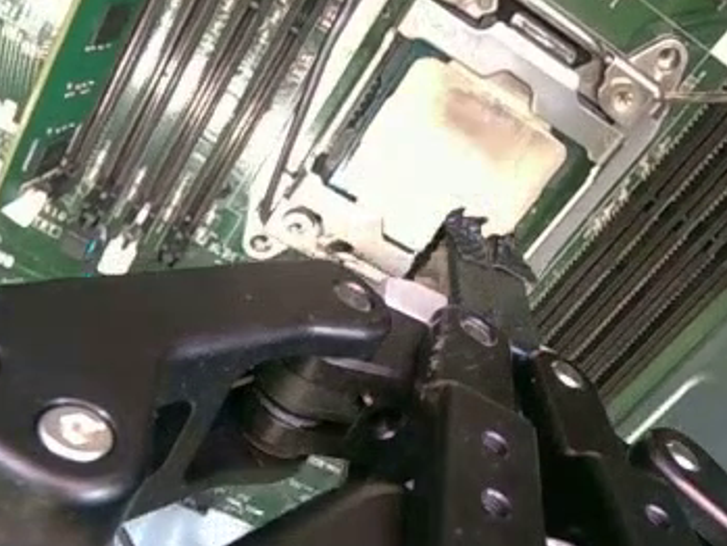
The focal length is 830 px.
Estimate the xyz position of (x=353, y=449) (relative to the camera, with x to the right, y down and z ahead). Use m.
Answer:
(-0.001, 0.024, 0.112)

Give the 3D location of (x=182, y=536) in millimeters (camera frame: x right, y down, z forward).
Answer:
(-65, 95, 295)

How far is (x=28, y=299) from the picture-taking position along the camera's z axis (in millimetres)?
83

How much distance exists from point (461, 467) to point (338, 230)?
130mm

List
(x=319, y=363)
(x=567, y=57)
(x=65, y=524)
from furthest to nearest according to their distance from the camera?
(x=567, y=57) → (x=319, y=363) → (x=65, y=524)

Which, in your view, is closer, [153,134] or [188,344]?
[188,344]

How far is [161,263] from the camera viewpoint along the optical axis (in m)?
0.212

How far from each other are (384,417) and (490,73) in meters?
0.102

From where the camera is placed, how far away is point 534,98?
19.0 centimetres

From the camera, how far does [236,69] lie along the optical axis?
195 mm

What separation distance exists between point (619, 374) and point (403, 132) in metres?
0.096

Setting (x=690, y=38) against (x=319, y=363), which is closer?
(x=319, y=363)

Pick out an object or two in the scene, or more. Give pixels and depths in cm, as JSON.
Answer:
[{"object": "chip", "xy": [457, 151], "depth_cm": 19.6}]

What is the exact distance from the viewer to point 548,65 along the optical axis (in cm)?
18.6

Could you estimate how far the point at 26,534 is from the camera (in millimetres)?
66

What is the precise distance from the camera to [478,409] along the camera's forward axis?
96 mm

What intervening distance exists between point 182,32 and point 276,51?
0.83 inches

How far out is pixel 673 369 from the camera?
231 millimetres
